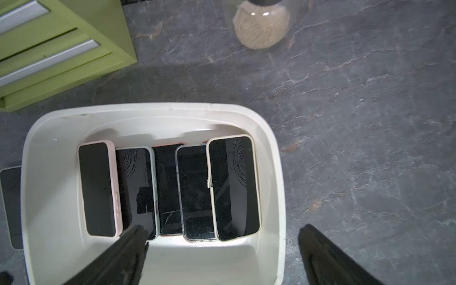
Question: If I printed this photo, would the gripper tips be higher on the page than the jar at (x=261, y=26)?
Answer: No.

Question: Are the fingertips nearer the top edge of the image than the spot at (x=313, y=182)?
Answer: No.

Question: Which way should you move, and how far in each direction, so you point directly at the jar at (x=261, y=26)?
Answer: Right by 1.9 inches, then up by 4.7 inches.

